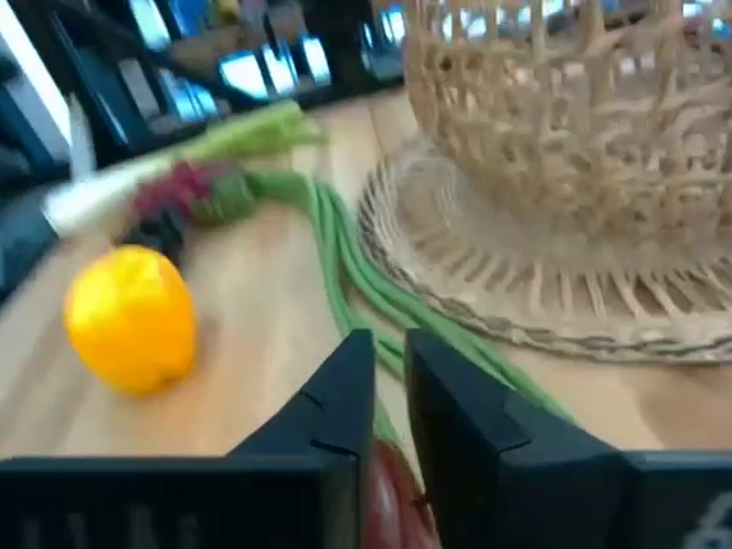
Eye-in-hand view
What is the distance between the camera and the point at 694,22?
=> I'd estimate 17.7 cm.
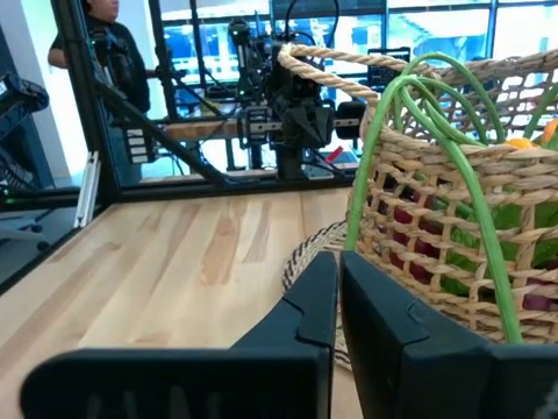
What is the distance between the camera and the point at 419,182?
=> I'd estimate 25.5 cm.
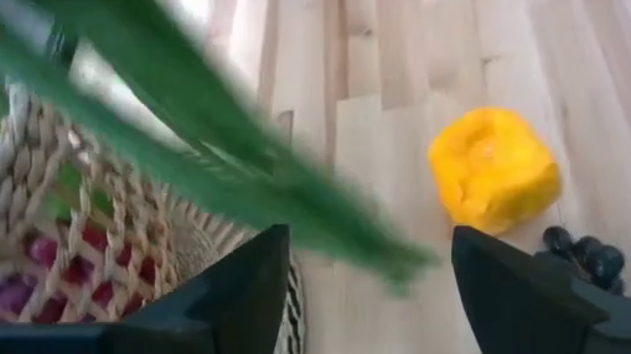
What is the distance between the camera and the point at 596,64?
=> I'd estimate 30.6 cm.
